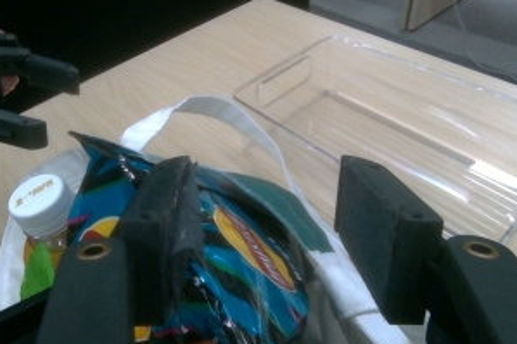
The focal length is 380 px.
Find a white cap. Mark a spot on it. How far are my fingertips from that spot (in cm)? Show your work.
Where the fingertips would meet: at (261, 188), depth ≈ 11.2 cm
White cap: at (38, 203), depth ≈ 19.0 cm
Forward = object depth - fingertip depth = 19.0 - 11.2 = 7.8 cm
Right of the fingertips ≈ -10.6 cm
Down from the fingertips ≈ 1.3 cm
Straight-line distance = √(forward² + right² + down²) = √(7.8² + (-10.6)² + 1.3²) = 13.2 cm
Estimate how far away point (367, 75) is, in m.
0.499
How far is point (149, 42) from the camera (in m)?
1.463
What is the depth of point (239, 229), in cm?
15.8
